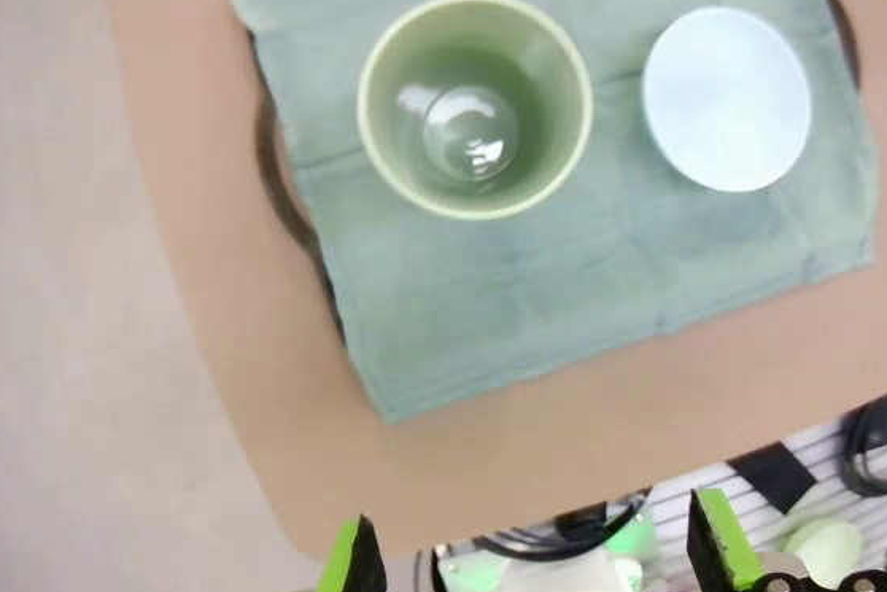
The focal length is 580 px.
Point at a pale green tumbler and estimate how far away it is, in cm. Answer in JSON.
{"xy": [474, 107], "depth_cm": 35.5}
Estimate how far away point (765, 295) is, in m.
0.40
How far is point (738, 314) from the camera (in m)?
0.41
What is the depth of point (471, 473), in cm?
42.2
